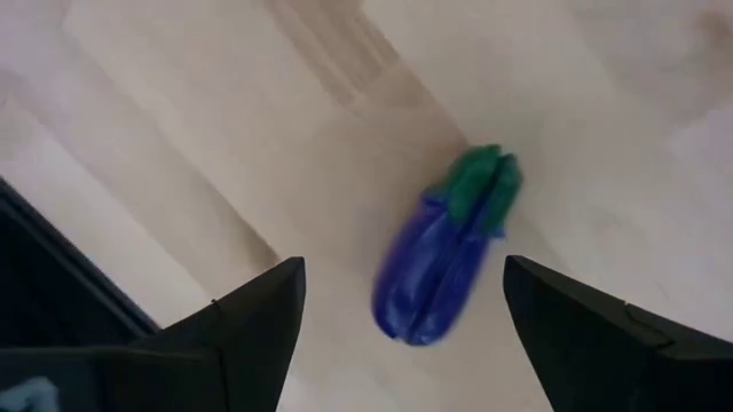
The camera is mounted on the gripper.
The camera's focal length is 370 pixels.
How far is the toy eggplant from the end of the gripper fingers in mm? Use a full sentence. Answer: The distance separating the toy eggplant from the fingertips is 14 millimeters.
